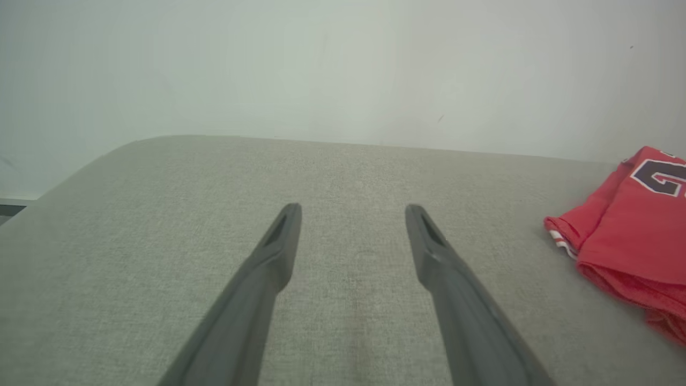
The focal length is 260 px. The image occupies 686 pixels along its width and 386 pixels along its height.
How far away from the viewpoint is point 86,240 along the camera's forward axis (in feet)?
0.698

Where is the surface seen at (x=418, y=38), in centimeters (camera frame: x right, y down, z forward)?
(14.5, -32.0, 49.6)

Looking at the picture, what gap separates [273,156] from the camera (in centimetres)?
35.5

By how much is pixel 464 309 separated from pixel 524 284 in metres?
0.180

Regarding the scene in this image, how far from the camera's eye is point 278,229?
93 mm

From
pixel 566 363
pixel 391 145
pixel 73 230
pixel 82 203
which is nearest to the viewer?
pixel 566 363

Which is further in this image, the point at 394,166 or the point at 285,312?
the point at 394,166

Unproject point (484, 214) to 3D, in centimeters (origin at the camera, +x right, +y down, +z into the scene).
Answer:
(14.6, 1.1, 26.9)

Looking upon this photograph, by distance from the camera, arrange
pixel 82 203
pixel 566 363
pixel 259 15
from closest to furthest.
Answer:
pixel 566 363 < pixel 82 203 < pixel 259 15

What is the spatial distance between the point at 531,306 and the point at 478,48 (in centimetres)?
51.8

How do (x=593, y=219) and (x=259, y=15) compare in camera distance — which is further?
(x=259, y=15)

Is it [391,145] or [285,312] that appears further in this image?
[391,145]

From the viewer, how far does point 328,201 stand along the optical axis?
0.267 meters

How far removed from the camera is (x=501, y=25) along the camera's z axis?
48.6 centimetres

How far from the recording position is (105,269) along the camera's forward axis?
0.191 m

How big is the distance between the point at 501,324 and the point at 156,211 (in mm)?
287

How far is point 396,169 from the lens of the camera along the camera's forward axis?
1.112ft

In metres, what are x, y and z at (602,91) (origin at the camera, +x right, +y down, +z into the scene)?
(0.583, -0.253, 0.556)

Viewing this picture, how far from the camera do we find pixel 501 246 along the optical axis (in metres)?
0.232

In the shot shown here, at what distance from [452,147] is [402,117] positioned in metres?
0.149

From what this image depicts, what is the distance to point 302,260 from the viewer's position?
0.677ft

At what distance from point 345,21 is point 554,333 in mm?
547

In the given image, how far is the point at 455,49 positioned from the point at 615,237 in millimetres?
447
